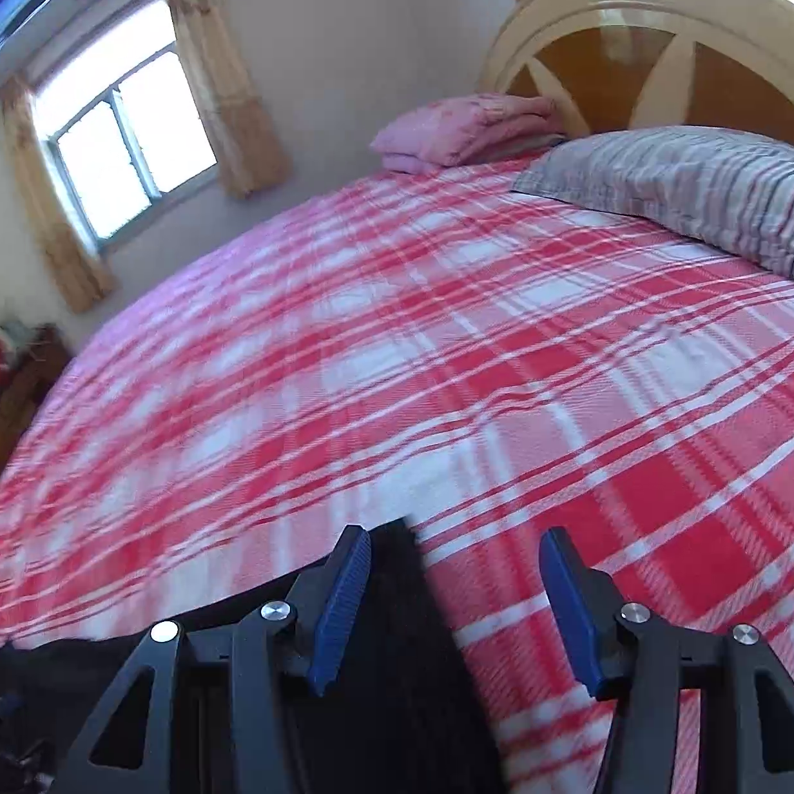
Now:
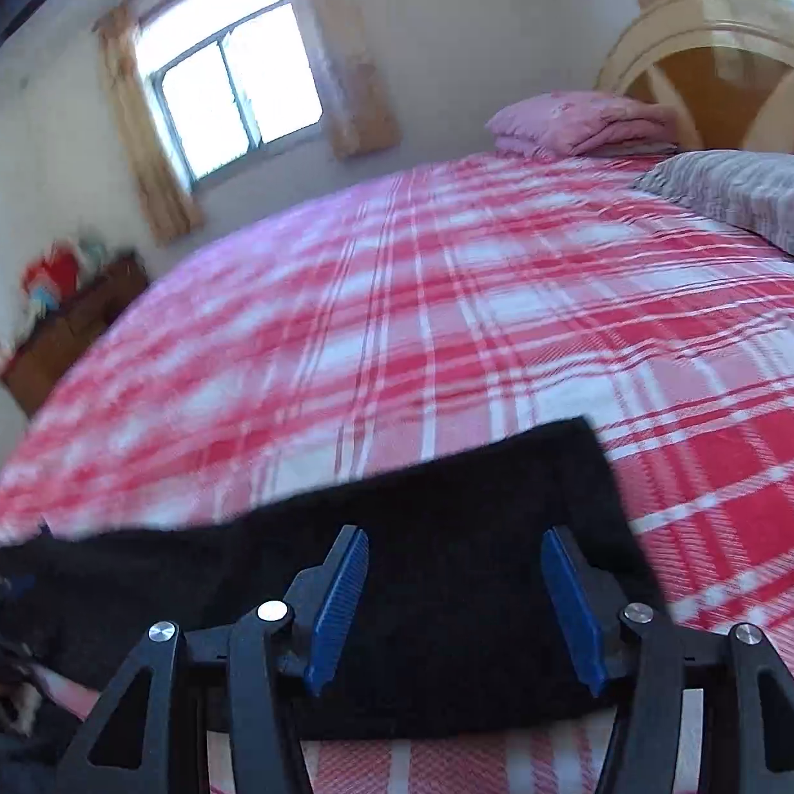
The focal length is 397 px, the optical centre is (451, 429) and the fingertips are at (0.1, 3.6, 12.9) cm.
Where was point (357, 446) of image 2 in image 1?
[224, 554]
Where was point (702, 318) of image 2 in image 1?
[570, 343]
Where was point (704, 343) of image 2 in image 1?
[567, 379]
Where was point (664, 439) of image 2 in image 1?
[503, 523]
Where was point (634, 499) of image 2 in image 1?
[461, 605]
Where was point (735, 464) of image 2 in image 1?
[584, 546]
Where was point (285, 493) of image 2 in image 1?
[173, 608]
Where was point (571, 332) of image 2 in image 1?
[424, 390]
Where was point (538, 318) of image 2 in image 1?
[394, 374]
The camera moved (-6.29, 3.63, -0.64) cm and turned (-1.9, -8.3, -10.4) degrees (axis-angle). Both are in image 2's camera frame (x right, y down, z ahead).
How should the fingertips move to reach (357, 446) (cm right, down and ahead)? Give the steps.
Same point in image 1: (224, 554)
Lens distortion: too large to triangulate
Depth by eye ≈ 23.5 cm
Right of the camera ≈ -5.7 cm
Down from the camera ≈ 1.1 cm
Offset = (right, down, depth) - fingertips = (-5.7, 1.1, 23.5) - (0.1, 3.6, 12.9) = (-5.8, -2.5, 10.6) cm
Between the fingers? no
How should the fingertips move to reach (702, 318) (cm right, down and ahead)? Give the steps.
Same point in image 1: (570, 343)
Lens distortion: too large to triangulate
Depth by eye ≈ 24.6 cm
Right of the camera ≈ 18.9 cm
Down from the camera ≈ -8.4 cm
Offset = (right, down, depth) - fingertips = (18.9, -8.4, 24.6) - (0.1, 3.6, 12.9) = (18.8, -12.0, 11.7) cm
Between the fingers? no
